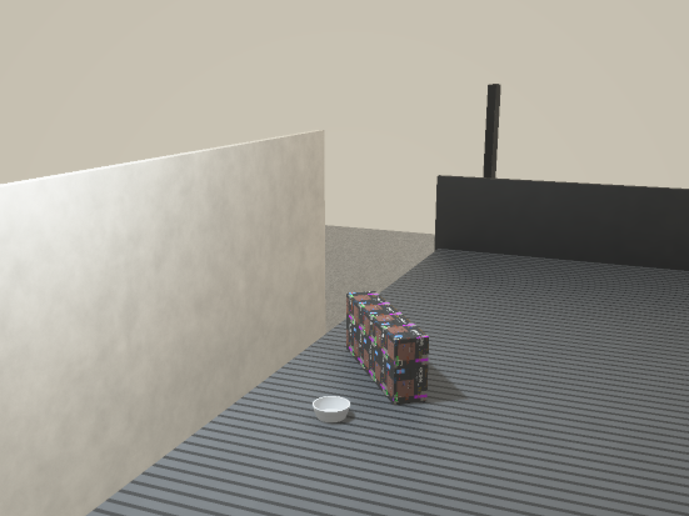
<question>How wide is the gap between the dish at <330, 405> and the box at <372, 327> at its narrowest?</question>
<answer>Approximately 7.3 centimeters</answer>
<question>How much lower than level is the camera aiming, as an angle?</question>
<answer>Approximately 14 deg</answer>
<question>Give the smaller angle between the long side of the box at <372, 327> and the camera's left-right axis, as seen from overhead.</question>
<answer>Approximately 74 deg</answer>
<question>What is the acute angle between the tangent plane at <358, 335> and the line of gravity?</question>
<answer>Approximately 0 deg</answer>
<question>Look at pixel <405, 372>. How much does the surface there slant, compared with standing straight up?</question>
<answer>Approximately 0 deg</answer>
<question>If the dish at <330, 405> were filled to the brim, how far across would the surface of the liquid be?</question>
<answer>Approximately 5.1 centimeters</answer>
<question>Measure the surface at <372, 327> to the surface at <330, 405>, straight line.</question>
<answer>Approximately 15.6 centimeters</answer>
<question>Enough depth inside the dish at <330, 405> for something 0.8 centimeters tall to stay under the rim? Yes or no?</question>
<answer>Yes</answer>
